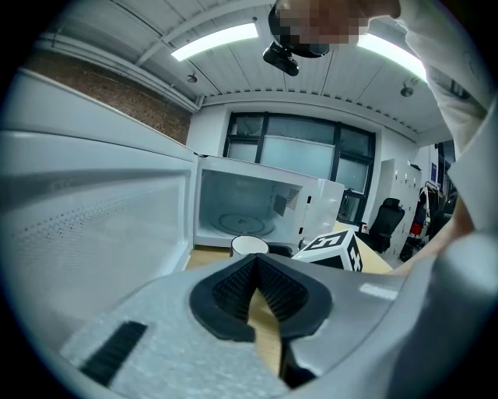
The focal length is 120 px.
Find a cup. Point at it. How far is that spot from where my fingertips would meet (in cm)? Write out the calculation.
Where the fingertips would meet: pixel (259, 253), depth ≈ 11.0 cm
Cup: pixel (250, 245), depth ≈ 22.3 cm
Forward = object depth − fingertip depth = 22.3 − 11.0 = 11.3 cm
Right of the fingertips ≈ -1.0 cm
Down from the fingertips ≈ 3.9 cm
Straight-line distance = √(forward² + right² + down²) = √(11.3² + (-1.0)² + 3.9²) = 12.0 cm
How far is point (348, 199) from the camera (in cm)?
219.4
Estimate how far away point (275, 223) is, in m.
0.452
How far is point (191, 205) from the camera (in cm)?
23.8
